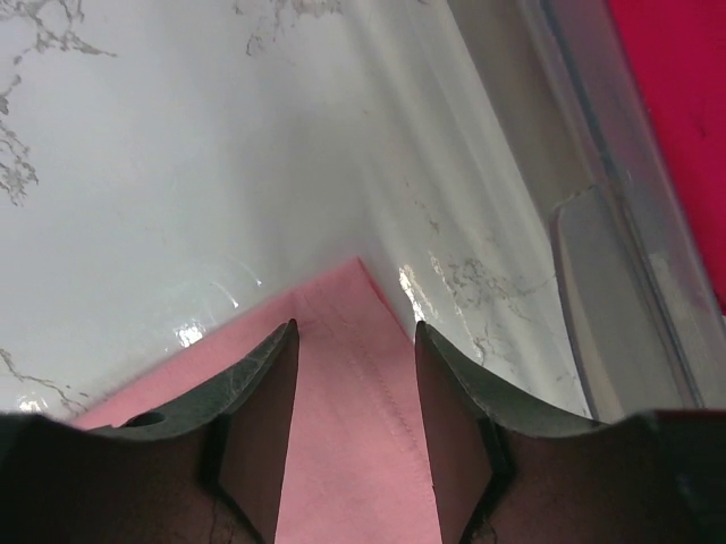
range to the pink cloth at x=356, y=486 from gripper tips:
6.6 centimeters.
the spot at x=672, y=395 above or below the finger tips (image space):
Below.
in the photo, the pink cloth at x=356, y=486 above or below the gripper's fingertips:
Below.
